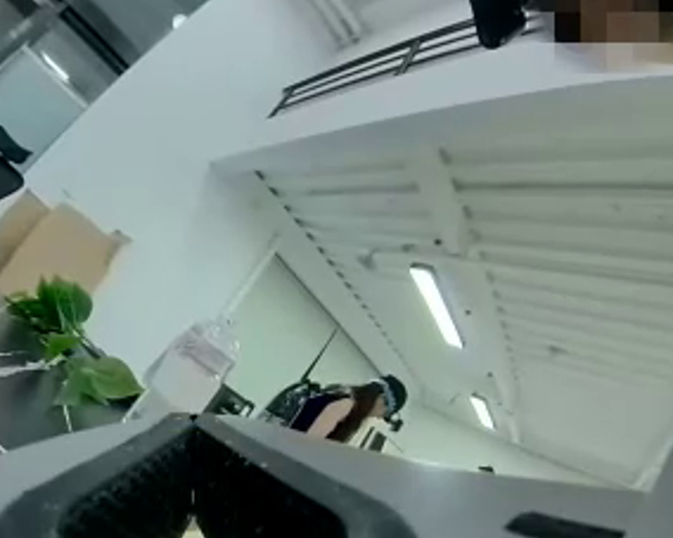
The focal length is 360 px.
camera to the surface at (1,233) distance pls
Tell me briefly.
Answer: Close to 1.92 meters.
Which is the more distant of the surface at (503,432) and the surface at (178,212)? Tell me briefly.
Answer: The surface at (503,432) is farther.
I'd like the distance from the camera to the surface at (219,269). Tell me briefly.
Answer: 3.53 meters from the camera.
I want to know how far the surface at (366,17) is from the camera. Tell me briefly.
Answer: It's roughly 3.93 meters from the lens.
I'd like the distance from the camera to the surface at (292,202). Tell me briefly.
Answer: 3.80 meters from the camera.
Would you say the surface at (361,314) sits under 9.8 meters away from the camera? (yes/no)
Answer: yes
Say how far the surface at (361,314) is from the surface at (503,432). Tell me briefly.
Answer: I get 2.84 meters.
